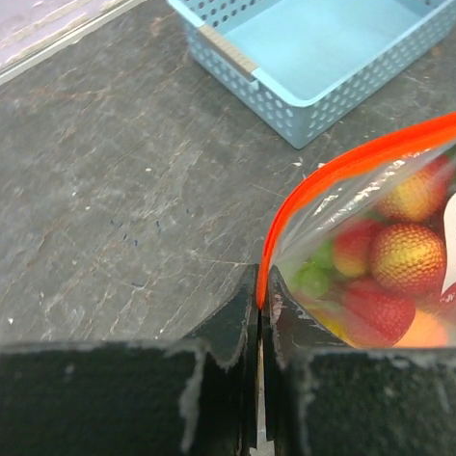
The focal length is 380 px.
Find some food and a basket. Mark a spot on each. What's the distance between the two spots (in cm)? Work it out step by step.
Food: at (408, 253), depth ≈ 17.9 cm
Basket: at (303, 56), depth ≈ 46.2 cm
Offset across the image ≈ 22.2 cm
Depth offset = 46.2 − 17.9 = 28.3 cm
Distance = √(offset across the image² + depth offset²) = √(22.2² + 28.3²) = 36.0 cm
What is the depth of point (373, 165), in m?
0.144
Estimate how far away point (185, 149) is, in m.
0.411
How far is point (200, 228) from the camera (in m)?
0.373
